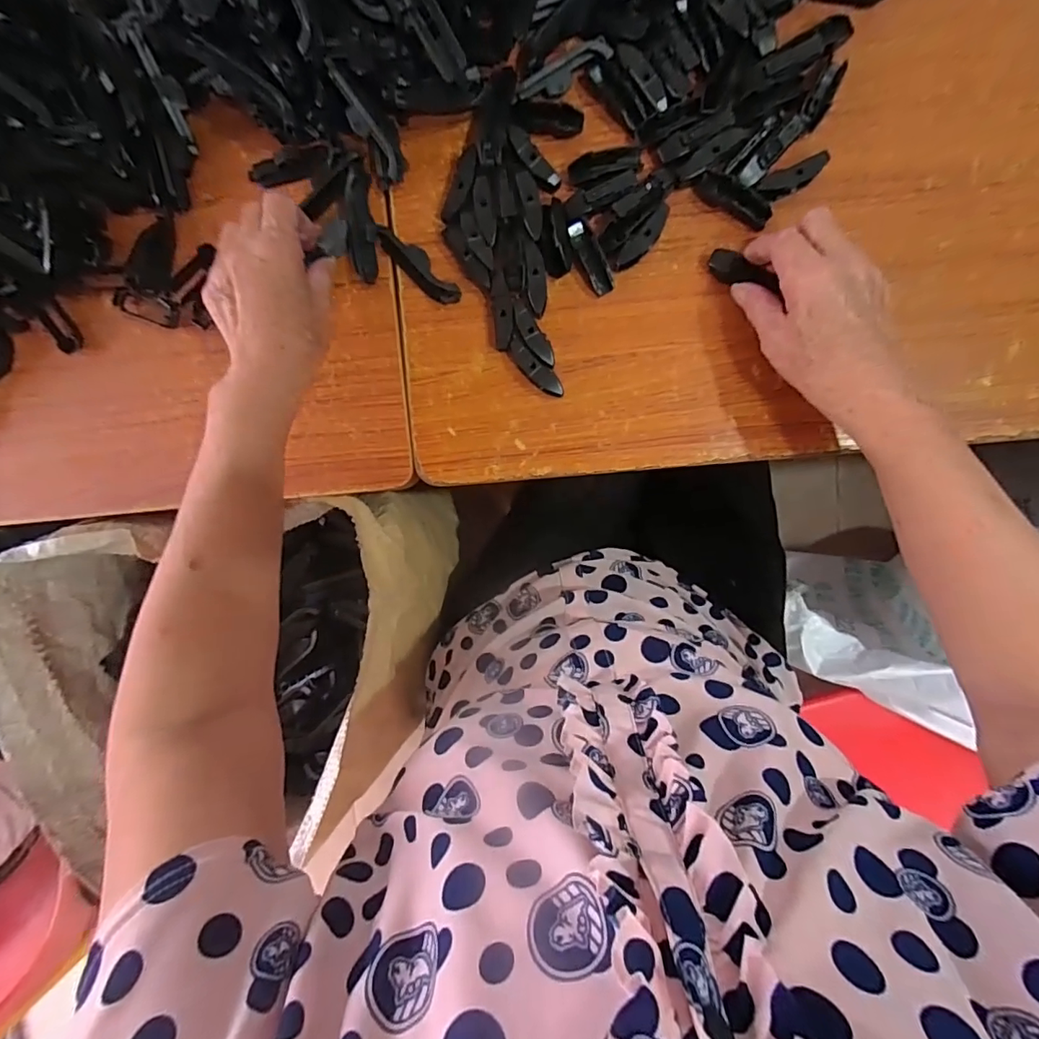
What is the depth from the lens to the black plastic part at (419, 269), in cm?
36.9
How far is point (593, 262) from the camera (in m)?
0.36
